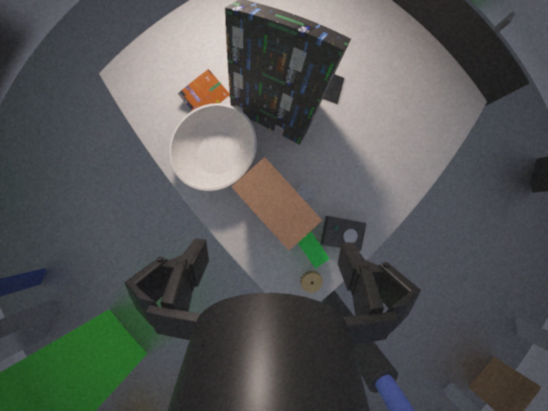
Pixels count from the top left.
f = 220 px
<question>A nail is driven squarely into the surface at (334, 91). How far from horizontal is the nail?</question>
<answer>90 degrees</answer>
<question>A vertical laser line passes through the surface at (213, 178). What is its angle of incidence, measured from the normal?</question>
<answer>39 degrees</answer>
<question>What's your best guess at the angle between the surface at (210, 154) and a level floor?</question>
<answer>0 degrees</answer>
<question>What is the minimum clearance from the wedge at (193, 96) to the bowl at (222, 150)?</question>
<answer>1.2 inches</answer>
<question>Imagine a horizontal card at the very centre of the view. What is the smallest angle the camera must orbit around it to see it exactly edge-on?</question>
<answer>89 degrees</answer>
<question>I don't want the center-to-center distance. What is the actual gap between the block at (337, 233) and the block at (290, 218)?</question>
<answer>1.3 inches</answer>
